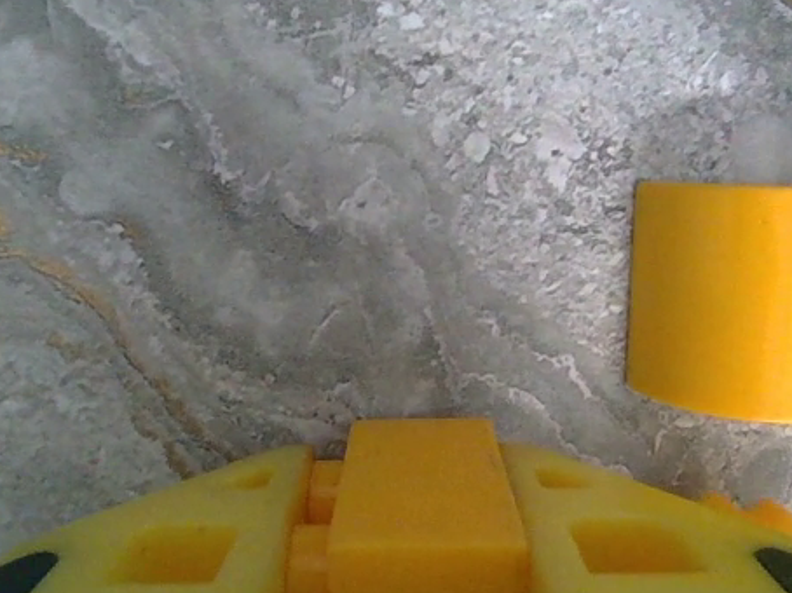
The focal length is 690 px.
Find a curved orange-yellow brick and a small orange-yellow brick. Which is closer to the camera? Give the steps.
Curved orange-yellow brick: pixel (775, 304), depth ≈ 9.0 cm
Small orange-yellow brick: pixel (416, 539), depth ≈ 6.6 cm
Comparison: 6.6 < 9.0
Closer: small orange-yellow brick
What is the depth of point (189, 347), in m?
0.088
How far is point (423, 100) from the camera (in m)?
0.093
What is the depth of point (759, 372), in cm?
9.1
